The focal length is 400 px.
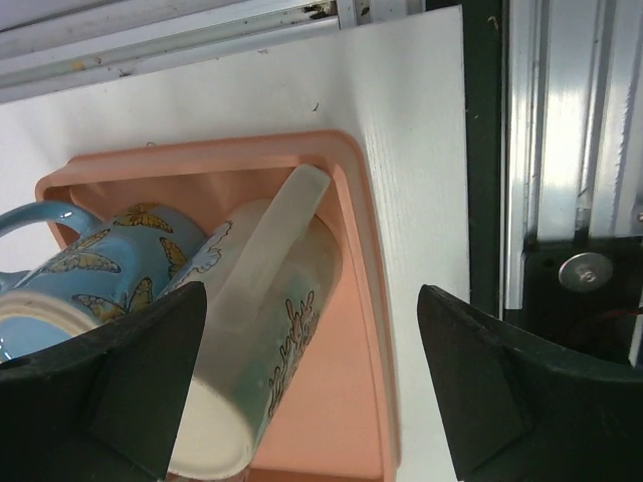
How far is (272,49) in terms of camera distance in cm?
23.2

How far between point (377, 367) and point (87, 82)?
0.931 ft

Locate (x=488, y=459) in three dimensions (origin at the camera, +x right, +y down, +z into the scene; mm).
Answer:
(39, 50, 89)

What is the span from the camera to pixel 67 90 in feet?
0.895

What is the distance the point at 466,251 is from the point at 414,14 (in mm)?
149

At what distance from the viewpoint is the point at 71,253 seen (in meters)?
0.216

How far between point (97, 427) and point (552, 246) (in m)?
0.262

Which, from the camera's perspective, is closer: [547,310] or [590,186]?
[590,186]

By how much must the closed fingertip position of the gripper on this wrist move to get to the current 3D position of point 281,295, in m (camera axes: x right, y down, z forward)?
(-0.016, 0.009, 0.046)

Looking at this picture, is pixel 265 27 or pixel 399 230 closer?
pixel 265 27

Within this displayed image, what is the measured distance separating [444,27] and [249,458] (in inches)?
9.11

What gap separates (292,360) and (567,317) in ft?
0.611

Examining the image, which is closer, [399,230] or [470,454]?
[470,454]

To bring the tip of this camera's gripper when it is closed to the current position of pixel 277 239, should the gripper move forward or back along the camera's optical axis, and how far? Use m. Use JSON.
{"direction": "forward", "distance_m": 0.040}

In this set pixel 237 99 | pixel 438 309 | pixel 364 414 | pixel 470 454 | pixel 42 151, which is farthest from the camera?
pixel 364 414

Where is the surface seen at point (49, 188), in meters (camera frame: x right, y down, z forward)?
(-0.187, -0.036, 0.271)

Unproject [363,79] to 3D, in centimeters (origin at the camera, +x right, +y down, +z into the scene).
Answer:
(2.6, -9.3, 23.0)

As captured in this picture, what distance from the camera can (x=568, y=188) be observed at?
0.768 ft

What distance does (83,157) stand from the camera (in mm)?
289

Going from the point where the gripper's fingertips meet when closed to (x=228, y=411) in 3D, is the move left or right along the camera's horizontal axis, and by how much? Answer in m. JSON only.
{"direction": "left", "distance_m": 0.032}

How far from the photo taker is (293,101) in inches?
9.58

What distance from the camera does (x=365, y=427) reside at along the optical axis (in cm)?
35.0

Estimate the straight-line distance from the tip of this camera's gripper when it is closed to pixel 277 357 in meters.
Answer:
0.049

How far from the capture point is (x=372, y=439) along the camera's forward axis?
1.167ft

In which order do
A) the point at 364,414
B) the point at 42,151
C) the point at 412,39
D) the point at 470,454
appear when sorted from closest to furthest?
the point at 470,454 → the point at 412,39 → the point at 42,151 → the point at 364,414

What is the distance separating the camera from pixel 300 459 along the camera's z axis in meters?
0.388
